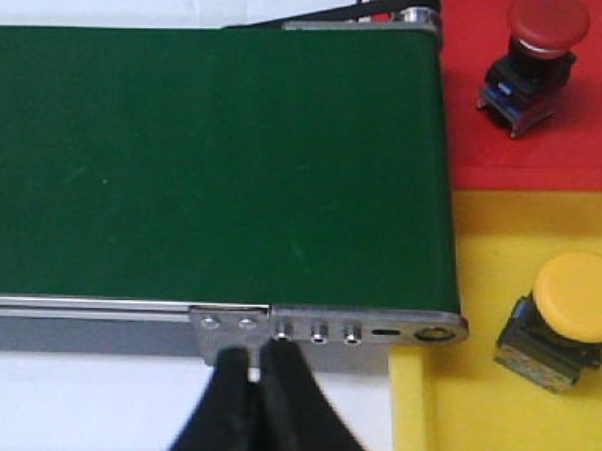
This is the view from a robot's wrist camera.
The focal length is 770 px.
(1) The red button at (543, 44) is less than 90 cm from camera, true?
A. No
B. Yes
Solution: B. Yes
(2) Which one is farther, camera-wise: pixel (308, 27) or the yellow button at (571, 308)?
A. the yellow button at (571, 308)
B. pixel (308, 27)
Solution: B. pixel (308, 27)
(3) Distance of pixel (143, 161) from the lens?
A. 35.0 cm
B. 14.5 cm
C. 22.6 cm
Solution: A. 35.0 cm
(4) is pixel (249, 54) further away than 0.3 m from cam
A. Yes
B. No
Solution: A. Yes
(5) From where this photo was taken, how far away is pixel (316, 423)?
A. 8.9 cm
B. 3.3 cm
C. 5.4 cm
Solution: A. 8.9 cm
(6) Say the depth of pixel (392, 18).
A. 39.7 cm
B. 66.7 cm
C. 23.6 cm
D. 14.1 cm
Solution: A. 39.7 cm
